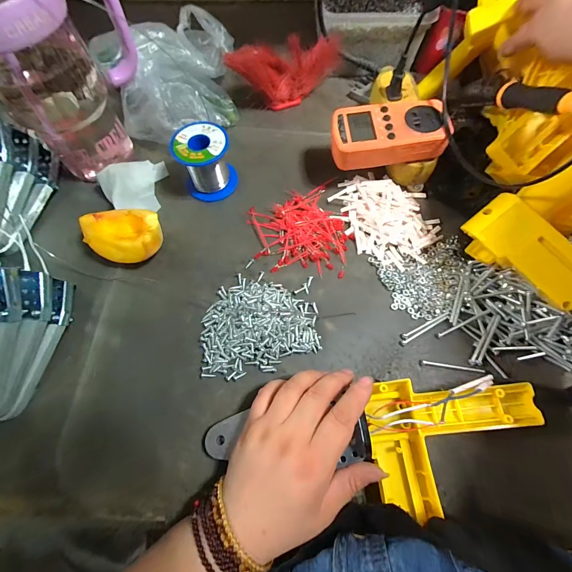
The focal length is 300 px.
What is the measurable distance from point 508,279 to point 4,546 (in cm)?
131.8

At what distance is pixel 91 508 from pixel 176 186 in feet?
1.151

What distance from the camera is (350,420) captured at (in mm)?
223

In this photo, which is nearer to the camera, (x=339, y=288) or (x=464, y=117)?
(x=339, y=288)

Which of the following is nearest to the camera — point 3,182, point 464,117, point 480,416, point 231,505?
point 231,505

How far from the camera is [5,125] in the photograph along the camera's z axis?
1.084 feet

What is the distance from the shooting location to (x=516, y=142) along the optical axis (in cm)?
31.4

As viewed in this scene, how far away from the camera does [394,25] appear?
0.420 metres

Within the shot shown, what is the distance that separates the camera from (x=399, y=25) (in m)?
0.420

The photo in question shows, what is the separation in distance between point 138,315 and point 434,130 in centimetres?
37.2

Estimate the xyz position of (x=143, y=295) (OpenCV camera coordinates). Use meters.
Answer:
(-0.155, 0.010, 0.326)

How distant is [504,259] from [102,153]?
0.455m

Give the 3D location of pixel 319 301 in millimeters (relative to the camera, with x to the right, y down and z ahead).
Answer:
(37, 17, 328)

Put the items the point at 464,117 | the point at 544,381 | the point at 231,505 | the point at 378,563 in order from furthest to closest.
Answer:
the point at 464,117 → the point at 544,381 → the point at 231,505 → the point at 378,563

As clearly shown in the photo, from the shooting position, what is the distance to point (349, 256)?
349mm

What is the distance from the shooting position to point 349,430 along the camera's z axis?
221 mm

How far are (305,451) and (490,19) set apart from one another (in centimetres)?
50.2

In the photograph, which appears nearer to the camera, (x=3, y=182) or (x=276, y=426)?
(x=276, y=426)

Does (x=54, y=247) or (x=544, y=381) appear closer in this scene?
(x=544, y=381)

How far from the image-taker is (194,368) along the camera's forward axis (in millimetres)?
301

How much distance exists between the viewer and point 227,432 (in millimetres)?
269

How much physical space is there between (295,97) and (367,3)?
190mm

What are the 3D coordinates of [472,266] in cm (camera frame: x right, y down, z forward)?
(20.9, -2.2, 33.5)
